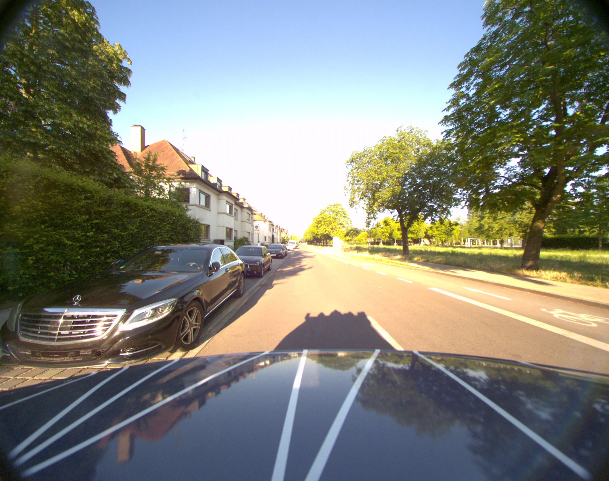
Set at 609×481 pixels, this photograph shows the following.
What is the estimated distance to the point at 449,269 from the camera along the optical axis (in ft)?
36.2

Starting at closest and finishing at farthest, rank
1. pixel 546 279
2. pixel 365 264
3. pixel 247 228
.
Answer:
pixel 546 279
pixel 365 264
pixel 247 228

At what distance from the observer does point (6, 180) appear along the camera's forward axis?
4145 mm

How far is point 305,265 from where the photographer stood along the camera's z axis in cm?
1535

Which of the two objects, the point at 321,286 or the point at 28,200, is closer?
the point at 28,200

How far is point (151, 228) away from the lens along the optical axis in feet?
27.3

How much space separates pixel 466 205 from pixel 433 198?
26.5 ft

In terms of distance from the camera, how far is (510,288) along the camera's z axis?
21.2 feet

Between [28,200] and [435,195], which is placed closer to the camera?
[28,200]

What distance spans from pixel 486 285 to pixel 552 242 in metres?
42.6

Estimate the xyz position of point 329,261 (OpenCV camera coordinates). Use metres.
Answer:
(2.14, 1.60, 18.93)

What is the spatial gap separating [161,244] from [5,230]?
4888 mm

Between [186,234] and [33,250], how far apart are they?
6.02 meters

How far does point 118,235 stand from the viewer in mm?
6806

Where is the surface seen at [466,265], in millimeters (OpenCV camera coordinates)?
(8476, 1217, 11252)

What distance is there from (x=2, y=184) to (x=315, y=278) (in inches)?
356

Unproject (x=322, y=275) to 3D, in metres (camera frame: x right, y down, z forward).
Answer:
(0.82, 1.63, 10.74)

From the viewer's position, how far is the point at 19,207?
4.24m

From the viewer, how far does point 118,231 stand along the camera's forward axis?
683 cm

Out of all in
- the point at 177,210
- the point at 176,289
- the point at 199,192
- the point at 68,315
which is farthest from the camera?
the point at 199,192

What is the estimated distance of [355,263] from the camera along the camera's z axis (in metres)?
16.5

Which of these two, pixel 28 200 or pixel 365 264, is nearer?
pixel 28 200

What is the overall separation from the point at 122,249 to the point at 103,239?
83 cm
